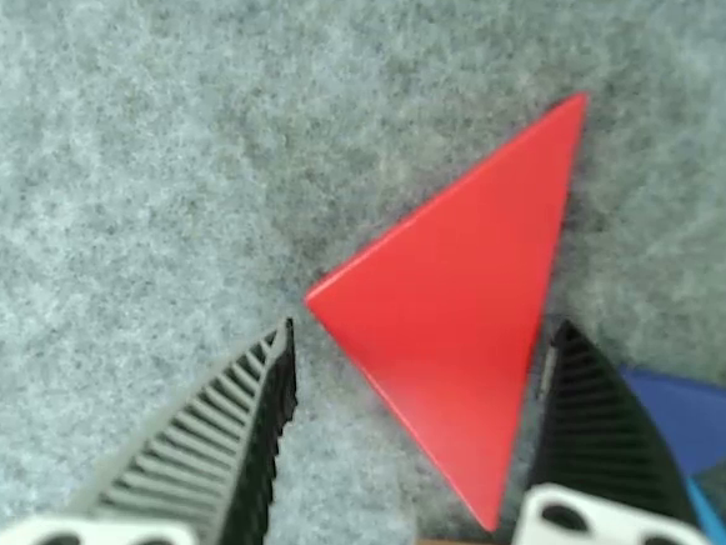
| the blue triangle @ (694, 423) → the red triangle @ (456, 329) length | 0.05 metres |
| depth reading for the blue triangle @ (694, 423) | 0.12 metres |
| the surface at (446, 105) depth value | 0.12 metres |
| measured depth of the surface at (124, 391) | 0.13 metres |
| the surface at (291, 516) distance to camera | 0.14 metres |
